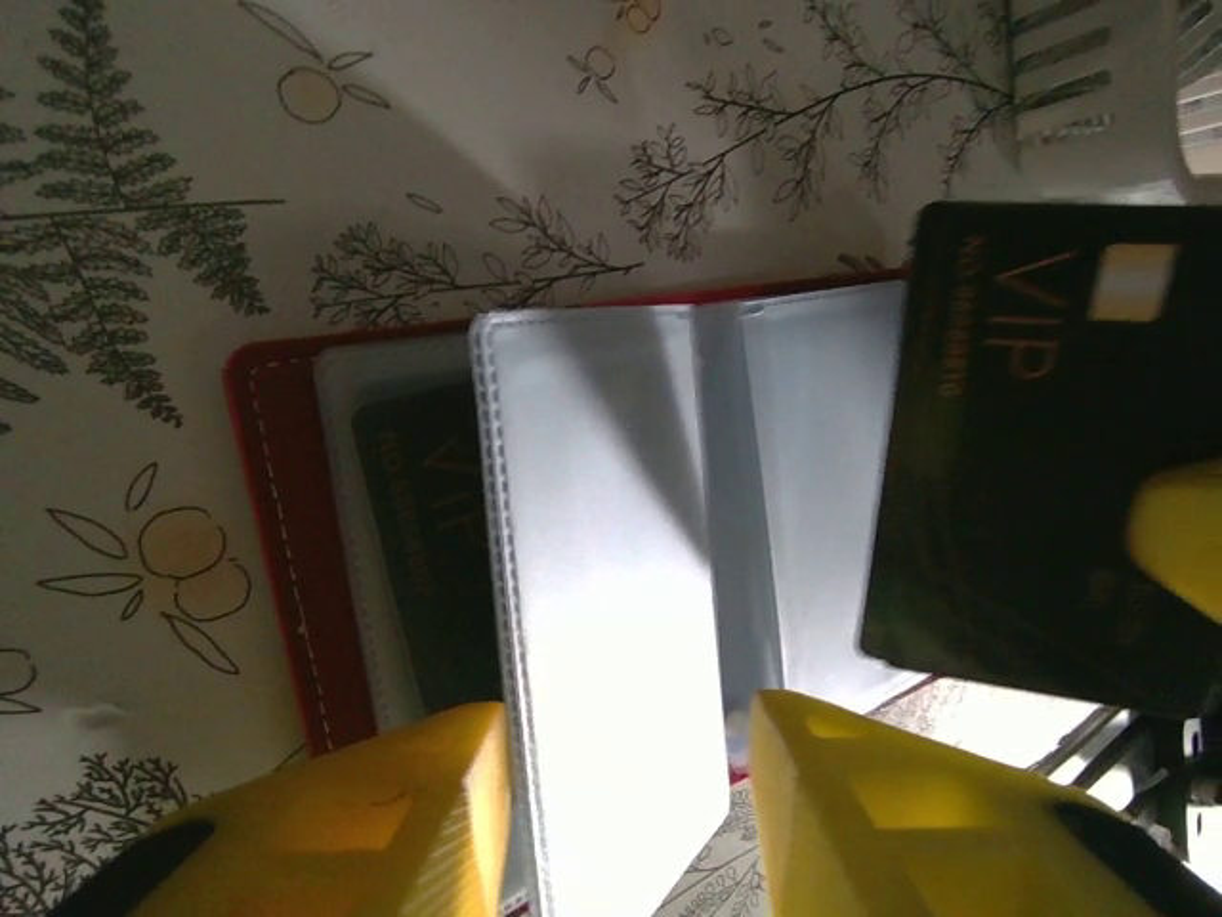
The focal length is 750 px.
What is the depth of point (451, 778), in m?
0.07
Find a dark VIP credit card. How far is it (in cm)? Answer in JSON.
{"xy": [1062, 354], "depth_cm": 11.3}
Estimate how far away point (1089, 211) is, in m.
0.11
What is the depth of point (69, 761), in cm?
9.8
